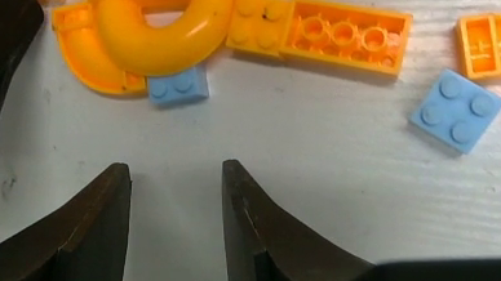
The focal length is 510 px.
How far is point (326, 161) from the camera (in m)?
0.14
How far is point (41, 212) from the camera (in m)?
0.17
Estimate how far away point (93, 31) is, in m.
0.16
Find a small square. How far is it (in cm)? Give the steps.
Pixel: (456, 112)
Edges: (437, 138), (476, 83)
Span in pixels = √((476 - 437)² + (138 - 83)²) = 67 px
Actual span ≈ 1.6 cm
Depth = focal length · actual span / span in pixels = 510 · 1.6 / 67 = 12.2 cm
